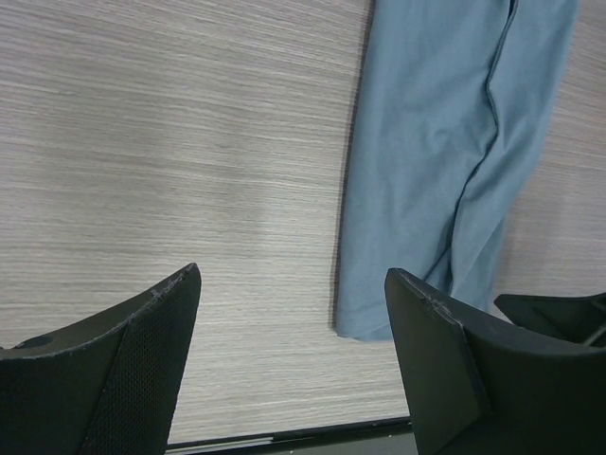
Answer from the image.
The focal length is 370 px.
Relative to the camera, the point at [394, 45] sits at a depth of 0.322 m.
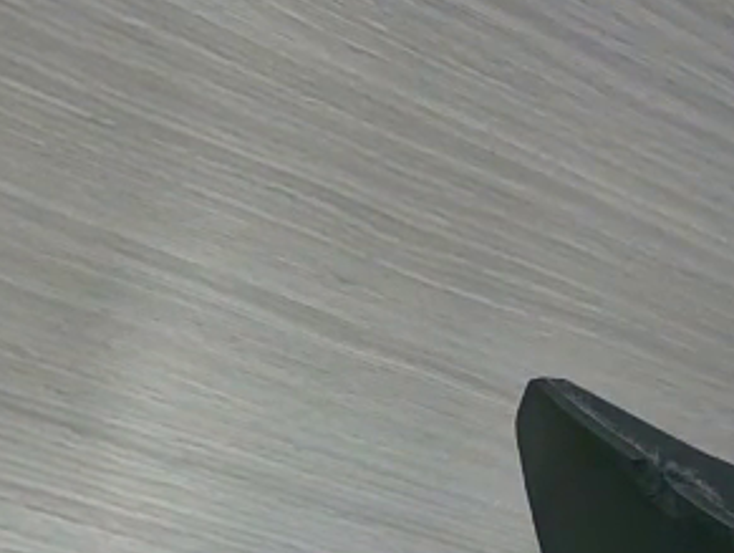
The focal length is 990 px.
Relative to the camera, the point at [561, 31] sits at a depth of 0.438 m.
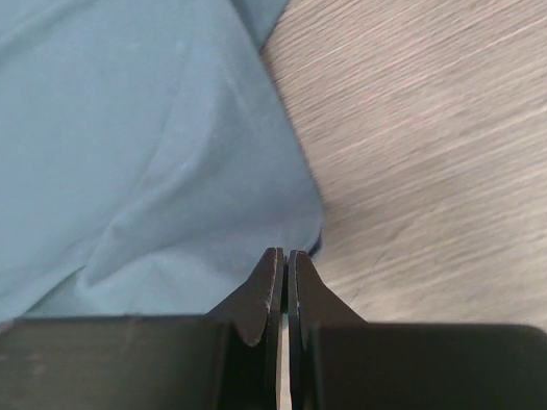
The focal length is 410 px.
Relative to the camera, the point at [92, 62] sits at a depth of 0.292 m.
